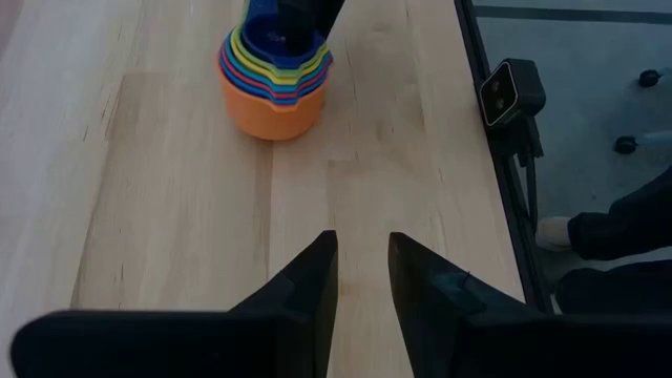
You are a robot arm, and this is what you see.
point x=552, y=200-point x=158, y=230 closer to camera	Point x=158, y=230.
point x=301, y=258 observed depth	84 millimeters.
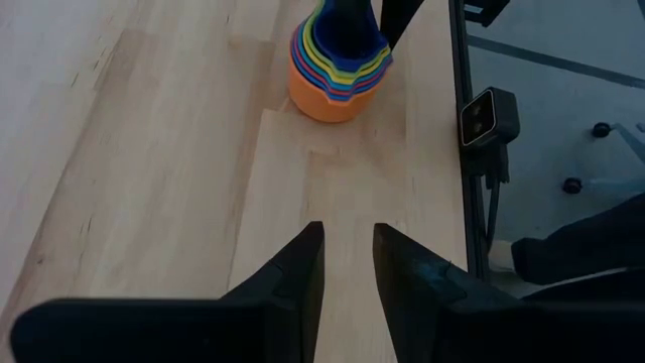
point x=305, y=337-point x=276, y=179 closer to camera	Point x=305, y=337.
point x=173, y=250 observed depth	244 millimeters.
